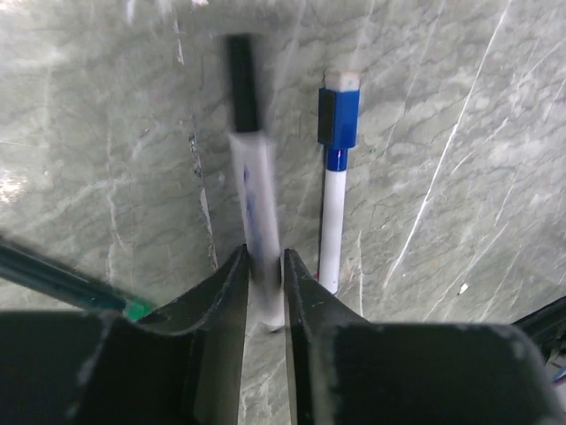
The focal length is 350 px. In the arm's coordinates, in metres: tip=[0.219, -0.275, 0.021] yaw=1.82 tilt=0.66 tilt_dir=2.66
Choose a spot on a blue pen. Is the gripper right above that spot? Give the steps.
Blue pen: at (332, 204)
Going straight down, the gripper lands at: (268, 255)
Offset right in the image ≈ 0.032 m
Offset up in the image ≈ 0.019 m
Image right, in the arm's axes = (cos(yaw), sin(yaw)) = (cos(1.82), sin(1.82)) = (-0.247, 0.969)
Image up, in the arm's axes = (-sin(yaw), cos(yaw)) = (-0.969, -0.247)
Move = offset right * image right + offset up * image up = 0.032 * (-0.247, 0.969) + 0.019 * (-0.969, -0.247) = (-0.026, 0.026) m
Target = tip + move = (0.219, -0.275) + (-0.026, 0.026) = (0.193, -0.249) m
Length of the move = sqrt((-0.026)^2 + 0.026^2) = 0.037 m
Lined up (within 0.02 m)? 0.037 >= 0.02, so no
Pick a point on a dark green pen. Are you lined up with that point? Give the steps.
Dark green pen: at (53, 276)
Going straight down, the gripper lands at: (268, 255)
Offset right in the image ≈ -0.079 m
Offset up in the image ≈ 0.008 m, after correcting for the viewing angle (in raw pixels, the point is below the landing spot)
Image right, in the arm's axes = (cos(yaw), sin(yaw)) = (cos(1.82), sin(1.82)) = (-0.247, 0.969)
Image up, in the arm's axes = (-sin(yaw), cos(yaw)) = (-0.969, -0.247)
Move = offset right * image right + offset up * image up = -0.079 * (-0.247, 0.969) + 0.008 * (-0.969, -0.247) = (0.012, -0.079) m
Target = tip + move = (0.219, -0.275) + (0.012, -0.079) = (0.231, -0.354) m
Length of the move = sqrt(0.012^2 + (-0.079)^2) = 0.080 m
Lined up (within 0.02 m)? 0.080 >= 0.02, so no
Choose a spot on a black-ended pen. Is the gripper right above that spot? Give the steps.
Black-ended pen: at (255, 190)
Going straight down, the gripper lands at: (268, 255)
Offset right in the image ≈ -0.007 m
Offset up in the image ≈ 0.033 m
Image right, in the arm's axes = (cos(yaw), sin(yaw)) = (cos(1.82), sin(1.82)) = (-0.247, 0.969)
Image up, in the arm's axes = (-sin(yaw), cos(yaw)) = (-0.969, -0.247)
Move = offset right * image right + offset up * image up = -0.007 * (-0.247, 0.969) + 0.033 * (-0.969, -0.247) = (-0.030, -0.015) m
Target = tip + move = (0.219, -0.275) + (-0.030, -0.015) = (0.189, -0.290) m
Length of the move = sqrt((-0.030)^2 + (-0.015)^2) = 0.034 m
Lined up (within 0.02 m)? 0.034 >= 0.02, so no
